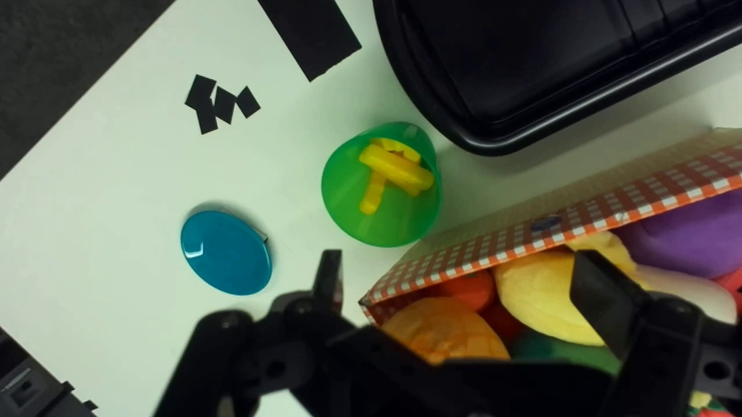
### If this image were projected onto a thin translucent screen, which side of the blue lid at pixel (x=225, y=251) would the green cup at pixel (x=400, y=222) seem to be on, right or left, to someone standing beside the projector?
(a) right (b) left
a

### Going straight to the green cup at pixel (x=400, y=222) from the blue lid at pixel (x=225, y=251), does the wrist move toward the image's right or left side?
(a) right (b) left
a

